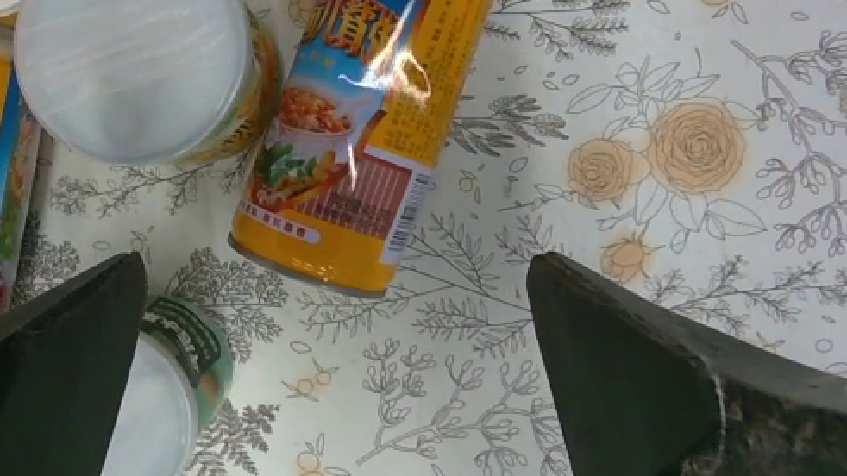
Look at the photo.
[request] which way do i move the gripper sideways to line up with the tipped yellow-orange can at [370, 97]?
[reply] right
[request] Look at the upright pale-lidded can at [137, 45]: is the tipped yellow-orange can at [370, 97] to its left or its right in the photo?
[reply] right
